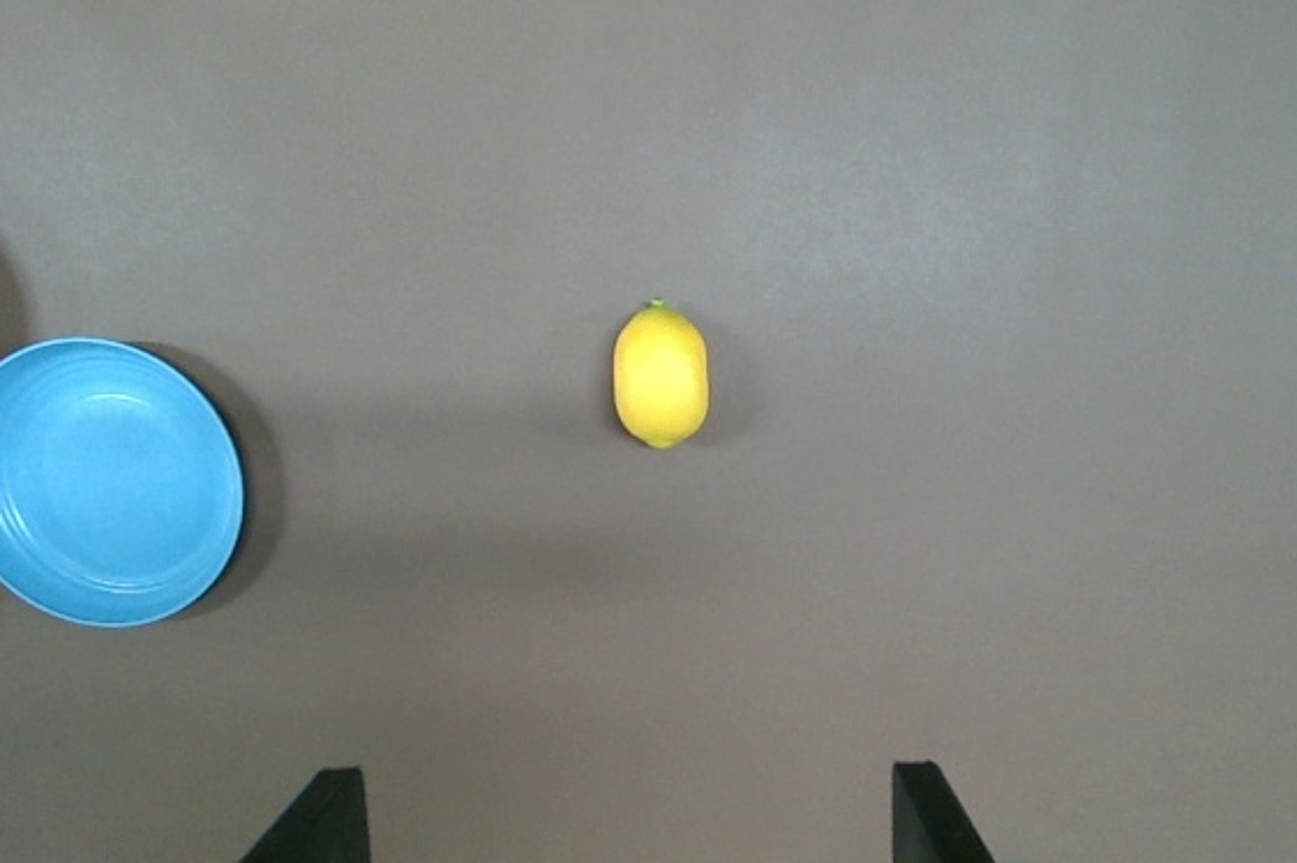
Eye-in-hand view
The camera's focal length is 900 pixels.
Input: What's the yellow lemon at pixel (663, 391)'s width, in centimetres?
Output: I'd say 5.7 cm.
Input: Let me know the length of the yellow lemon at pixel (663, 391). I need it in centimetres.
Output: around 9.1 cm
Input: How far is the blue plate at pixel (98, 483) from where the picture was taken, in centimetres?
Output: 60.9 cm.
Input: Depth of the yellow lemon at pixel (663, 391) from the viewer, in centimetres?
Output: Maybe 54.5 cm.
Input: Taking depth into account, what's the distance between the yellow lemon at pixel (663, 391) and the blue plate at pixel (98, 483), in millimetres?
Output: The distance is about 401 mm.
